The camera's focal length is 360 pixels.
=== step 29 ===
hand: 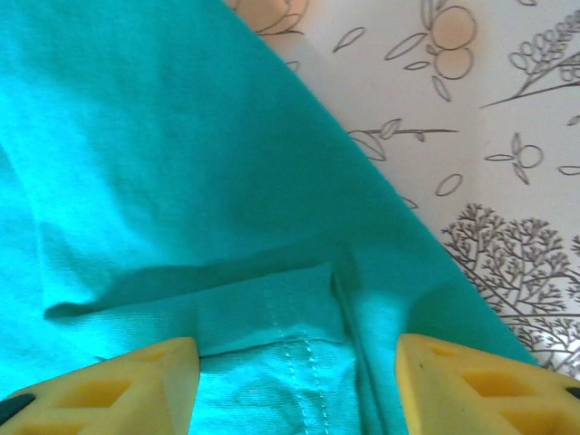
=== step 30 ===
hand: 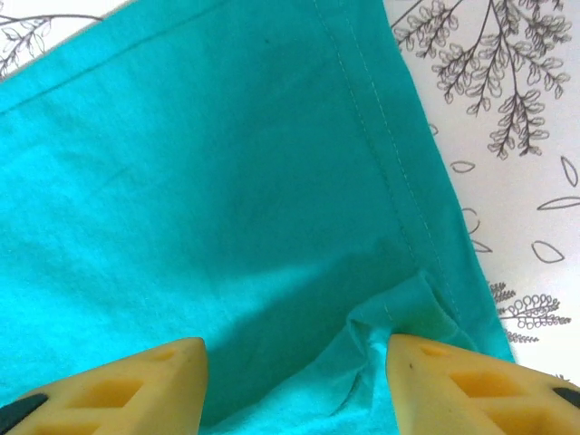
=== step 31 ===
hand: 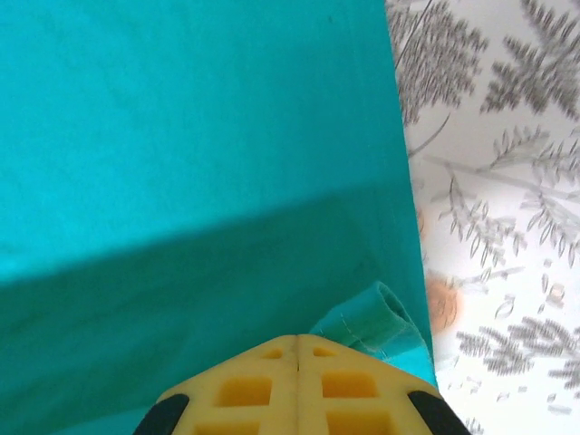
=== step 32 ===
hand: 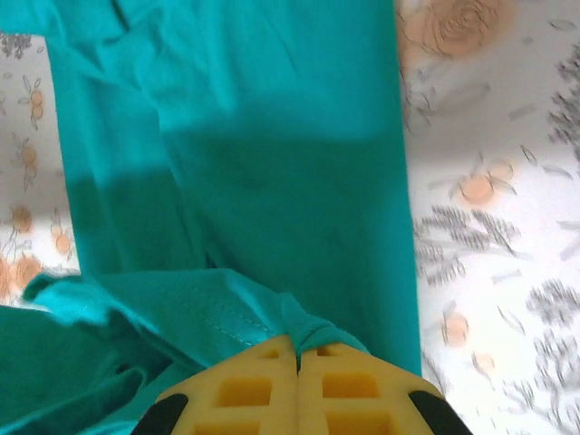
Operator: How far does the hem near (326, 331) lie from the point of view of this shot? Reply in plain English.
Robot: Around 8.6 centimetres.
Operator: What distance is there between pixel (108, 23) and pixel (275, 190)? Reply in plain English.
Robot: Roughly 11.9 centimetres in a straight line.
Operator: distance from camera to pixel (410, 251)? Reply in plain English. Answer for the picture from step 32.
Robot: 15.4 centimetres.
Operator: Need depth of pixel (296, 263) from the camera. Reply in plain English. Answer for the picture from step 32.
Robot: 16.7 centimetres or so.
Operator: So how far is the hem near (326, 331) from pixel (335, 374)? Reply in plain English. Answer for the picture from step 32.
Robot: 1.6 centimetres
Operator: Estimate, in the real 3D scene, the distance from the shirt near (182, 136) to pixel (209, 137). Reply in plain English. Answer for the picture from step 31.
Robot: About 1.4 centimetres apart.
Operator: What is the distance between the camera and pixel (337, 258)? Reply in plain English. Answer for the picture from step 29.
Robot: Estimated at 9.6 centimetres.
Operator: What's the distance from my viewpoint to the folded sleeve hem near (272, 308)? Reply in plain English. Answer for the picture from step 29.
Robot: Around 10.0 centimetres.
